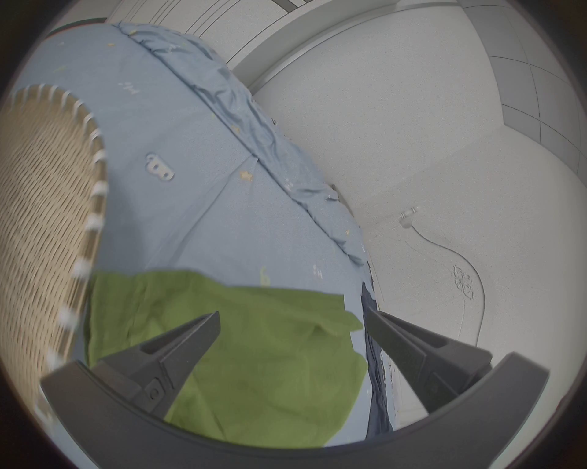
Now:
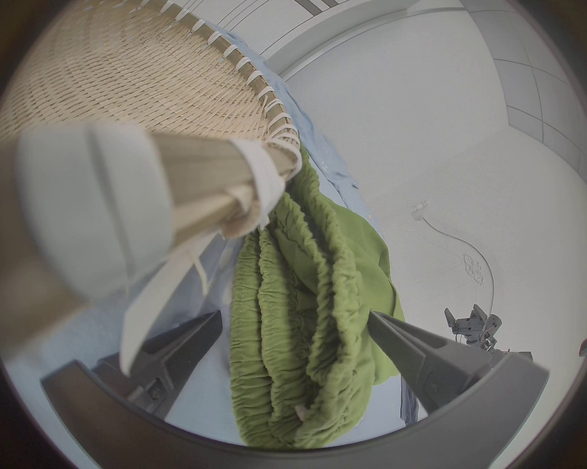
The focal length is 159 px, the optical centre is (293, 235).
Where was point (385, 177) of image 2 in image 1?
[373, 181]
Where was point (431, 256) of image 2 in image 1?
[419, 267]
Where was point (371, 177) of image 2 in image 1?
[358, 182]
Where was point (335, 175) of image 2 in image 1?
[304, 192]
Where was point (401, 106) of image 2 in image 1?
[388, 106]
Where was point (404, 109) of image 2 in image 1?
[391, 109]
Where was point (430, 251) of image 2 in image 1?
[418, 262]
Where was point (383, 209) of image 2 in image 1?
[371, 215]
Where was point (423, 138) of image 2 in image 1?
[413, 140]
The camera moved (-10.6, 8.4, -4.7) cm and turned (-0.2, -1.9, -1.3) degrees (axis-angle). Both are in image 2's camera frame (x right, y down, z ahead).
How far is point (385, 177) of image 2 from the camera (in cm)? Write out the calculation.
Match in image 1: (373, 181)
Lens distortion: too large to triangulate
Depth by eye ≈ 153.3 cm
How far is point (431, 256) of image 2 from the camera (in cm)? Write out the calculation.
Match in image 1: (419, 267)
Lens distortion: too large to triangulate
Depth by eye ≈ 87.2 cm
